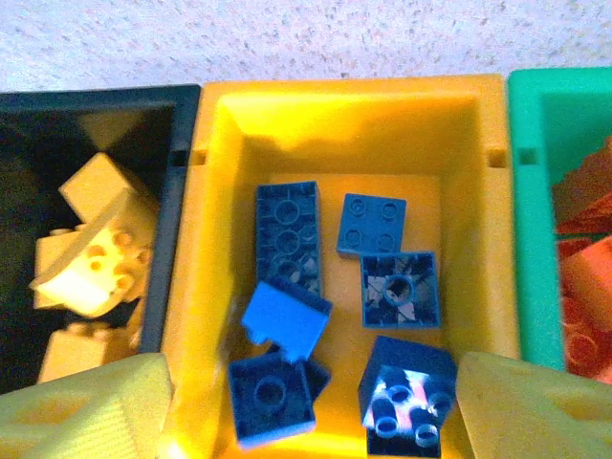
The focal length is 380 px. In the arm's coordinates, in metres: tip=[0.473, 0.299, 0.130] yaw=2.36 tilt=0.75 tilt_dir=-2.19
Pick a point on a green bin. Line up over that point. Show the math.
Green bin: pixel (531, 191)
Spot straight below the gripper: (343, 355)
Offset right in the picture ≈ 0.072 m
Offset up in the picture ≈ 0.056 m
Picture right, in the arm's axes = (cos(yaw), sin(yaw)) = (cos(2.36), sin(2.36)) = (-0.710, 0.704)
Picture up, in the arm's axes = (-sin(yaw), cos(yaw)) = (-0.704, -0.710)
Move = offset right · picture right + offset up · picture up = 0.072 · (-0.710, 0.704) + 0.056 · (-0.704, -0.710) = (-0.091, 0.011) m
Target = tip + move = (0.473, 0.299) + (-0.091, 0.011) = (0.382, 0.310) m
Length of the move = √((-0.091)² + 0.011²) = 0.092 m
Lined up before the move (within 0.02 m)? 0.092 ≥ 0.02, so no
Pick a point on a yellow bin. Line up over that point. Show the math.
Yellow bin: pixel (344, 91)
Spot straight below the gripper: (343, 355)
Offset right in the picture ≈ 0.010 m
Offset up in the picture ≈ 0.102 m
Picture right, in the arm's axes = (cos(yaw), sin(yaw)) = (cos(2.36), sin(2.36)) = (-0.710, 0.704)
Picture up, in the arm's axes = (-sin(yaw), cos(yaw)) = (-0.704, -0.710)
Move = offset right · picture right + offset up · picture up = 0.010 · (-0.710, 0.704) + 0.102 · (-0.704, -0.710) = (-0.079, -0.065) m
Target = tip + move = (0.473, 0.299) + (-0.079, -0.065) = (0.394, 0.234) m
Length of the move = √((-0.079)² + (-0.065)²) = 0.102 m
Lined up before the move (within 0.02 m)? 0.102 ≥ 0.02, so no
